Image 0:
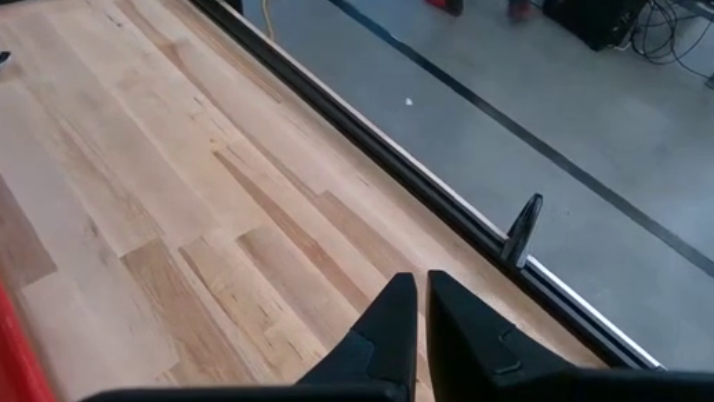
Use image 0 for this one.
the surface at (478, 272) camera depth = 441 mm
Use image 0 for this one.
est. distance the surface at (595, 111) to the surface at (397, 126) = 1029 mm
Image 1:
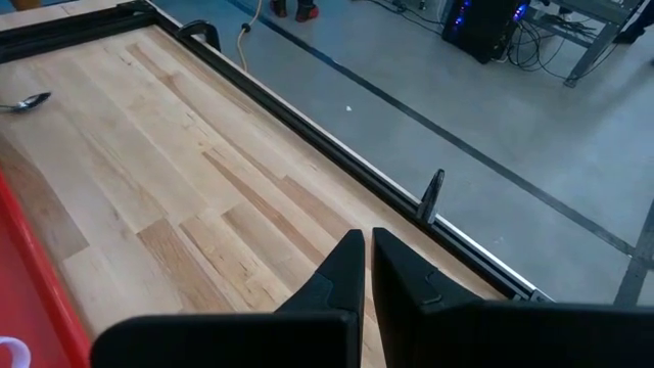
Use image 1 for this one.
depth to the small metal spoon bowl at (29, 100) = 520 mm
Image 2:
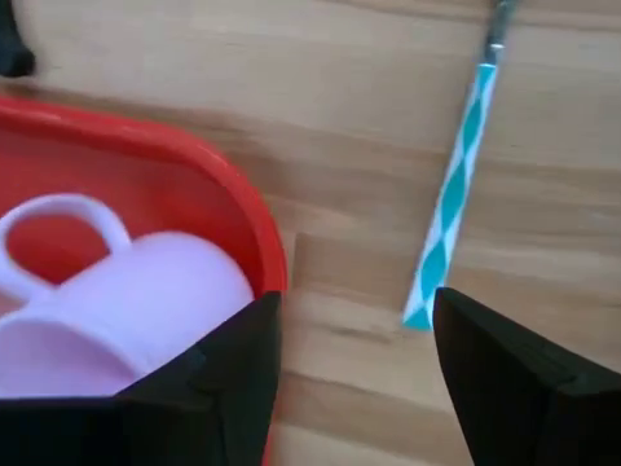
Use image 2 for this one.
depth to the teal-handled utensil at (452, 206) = 180 mm
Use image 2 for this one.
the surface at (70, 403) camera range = 36 mm
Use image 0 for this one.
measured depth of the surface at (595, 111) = 2142 mm
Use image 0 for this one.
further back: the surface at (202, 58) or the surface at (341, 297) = the surface at (202, 58)
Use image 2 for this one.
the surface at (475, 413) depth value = 82 mm
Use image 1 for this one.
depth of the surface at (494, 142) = 1977 mm
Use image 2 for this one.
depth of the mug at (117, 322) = 145 mm
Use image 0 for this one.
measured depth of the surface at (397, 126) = 1893 mm
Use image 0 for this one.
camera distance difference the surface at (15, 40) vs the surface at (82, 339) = 228 mm
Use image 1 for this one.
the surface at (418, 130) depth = 1968 mm
